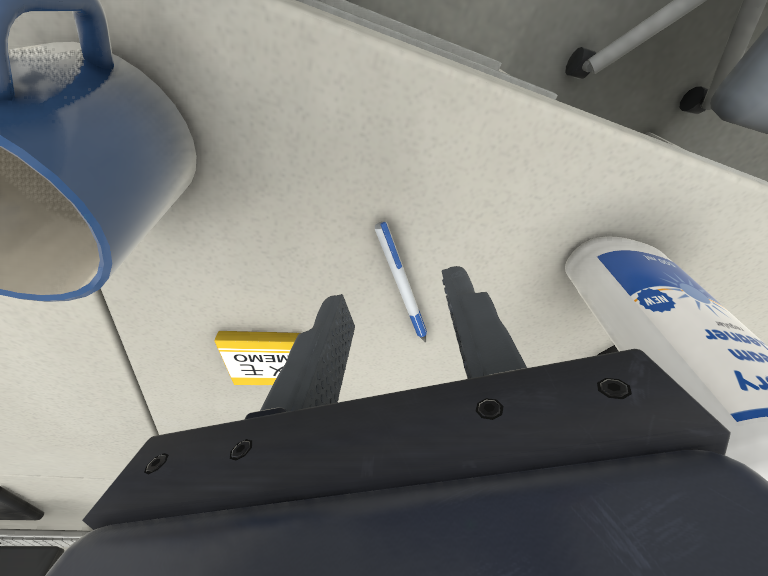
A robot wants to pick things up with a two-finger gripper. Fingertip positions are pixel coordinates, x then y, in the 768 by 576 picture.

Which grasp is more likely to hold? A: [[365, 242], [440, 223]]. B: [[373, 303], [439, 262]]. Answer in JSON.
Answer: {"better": "B", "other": "off_balance"}

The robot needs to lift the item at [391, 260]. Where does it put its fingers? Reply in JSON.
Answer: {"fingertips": [[387, 293], [424, 283]]}

